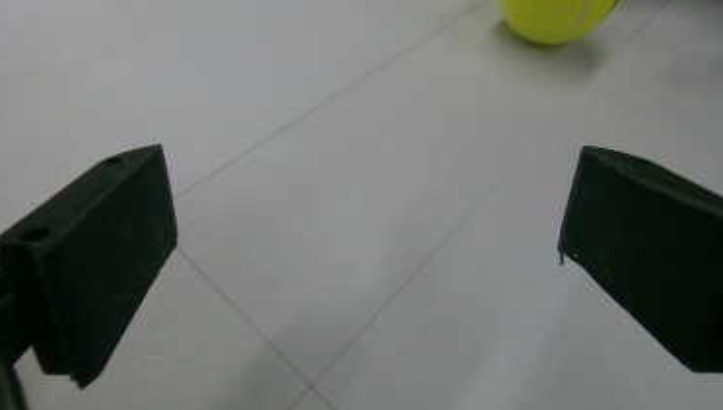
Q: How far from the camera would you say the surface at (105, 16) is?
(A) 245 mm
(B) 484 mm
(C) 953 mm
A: A
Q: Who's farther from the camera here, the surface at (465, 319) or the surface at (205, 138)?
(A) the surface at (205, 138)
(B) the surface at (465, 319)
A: A
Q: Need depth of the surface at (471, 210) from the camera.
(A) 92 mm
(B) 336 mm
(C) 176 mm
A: C
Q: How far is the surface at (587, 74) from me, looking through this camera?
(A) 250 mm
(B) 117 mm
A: A
